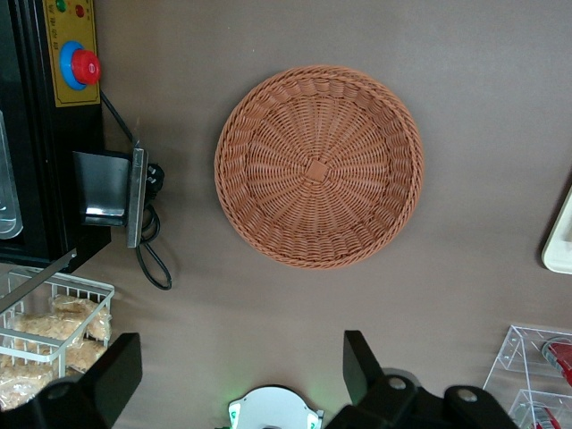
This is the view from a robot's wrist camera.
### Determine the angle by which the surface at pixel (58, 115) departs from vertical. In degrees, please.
3 deg

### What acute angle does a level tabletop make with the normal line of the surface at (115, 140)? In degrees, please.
90 deg

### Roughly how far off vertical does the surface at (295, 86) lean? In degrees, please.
36 deg

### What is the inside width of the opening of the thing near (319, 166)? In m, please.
0.273 m

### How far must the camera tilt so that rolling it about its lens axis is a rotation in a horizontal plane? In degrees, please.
21 deg

